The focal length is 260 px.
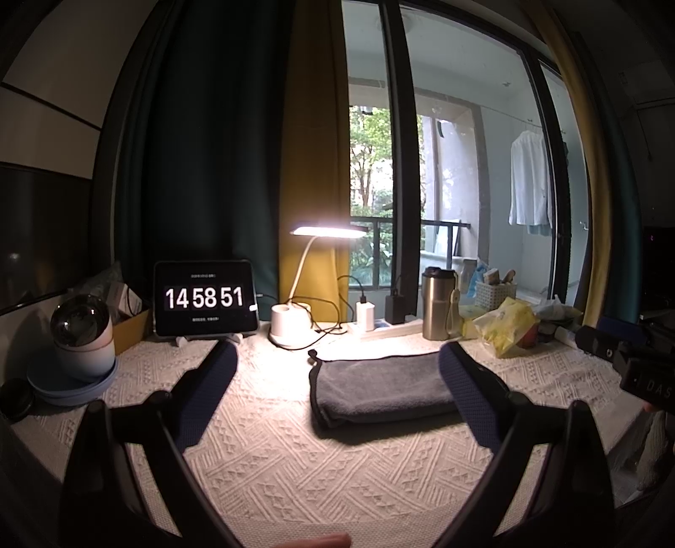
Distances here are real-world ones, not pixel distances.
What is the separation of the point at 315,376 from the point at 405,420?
15.5 cm

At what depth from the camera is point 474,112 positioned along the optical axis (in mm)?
2007

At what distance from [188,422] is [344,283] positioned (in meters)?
0.580

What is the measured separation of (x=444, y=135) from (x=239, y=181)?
2648 mm

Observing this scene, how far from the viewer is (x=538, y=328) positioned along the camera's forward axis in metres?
0.441

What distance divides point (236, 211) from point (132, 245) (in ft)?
1.017

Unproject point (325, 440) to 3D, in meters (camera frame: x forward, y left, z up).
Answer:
(0.260, 0.011, -0.200)

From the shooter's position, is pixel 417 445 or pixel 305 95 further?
pixel 305 95

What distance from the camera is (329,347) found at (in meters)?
0.535

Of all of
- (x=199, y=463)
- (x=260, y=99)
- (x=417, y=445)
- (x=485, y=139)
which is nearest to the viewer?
(x=199, y=463)

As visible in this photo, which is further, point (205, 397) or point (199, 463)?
point (199, 463)

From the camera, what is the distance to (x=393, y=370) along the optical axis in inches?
16.53

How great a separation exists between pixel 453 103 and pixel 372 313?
2.526m

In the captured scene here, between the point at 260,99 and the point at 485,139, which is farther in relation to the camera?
the point at 485,139

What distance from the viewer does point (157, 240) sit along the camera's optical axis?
0.568 meters

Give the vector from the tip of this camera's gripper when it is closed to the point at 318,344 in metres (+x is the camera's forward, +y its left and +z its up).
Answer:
(0.417, 0.036, -0.122)

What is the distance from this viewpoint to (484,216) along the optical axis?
218.2 cm

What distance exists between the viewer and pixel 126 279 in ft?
1.643

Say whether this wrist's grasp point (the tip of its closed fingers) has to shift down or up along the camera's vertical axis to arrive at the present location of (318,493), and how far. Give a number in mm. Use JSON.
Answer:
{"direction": "down", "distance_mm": 176}

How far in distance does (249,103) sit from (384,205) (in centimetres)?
209.0

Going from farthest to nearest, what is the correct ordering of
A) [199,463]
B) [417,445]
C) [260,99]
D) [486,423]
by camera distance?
1. [260,99]
2. [417,445]
3. [199,463]
4. [486,423]

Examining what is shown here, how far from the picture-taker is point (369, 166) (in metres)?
2.363

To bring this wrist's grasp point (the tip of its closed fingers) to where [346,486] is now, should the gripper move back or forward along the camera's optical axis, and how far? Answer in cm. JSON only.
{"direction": "forward", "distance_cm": 5.8}

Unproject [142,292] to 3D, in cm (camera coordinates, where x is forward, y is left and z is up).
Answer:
(52.7, 49.6, -5.3)

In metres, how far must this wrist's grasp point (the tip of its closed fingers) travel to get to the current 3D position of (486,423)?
0.085

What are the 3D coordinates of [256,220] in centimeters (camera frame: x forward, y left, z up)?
(59.9, 19.2, 12.6)

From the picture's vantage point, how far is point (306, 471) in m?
0.208
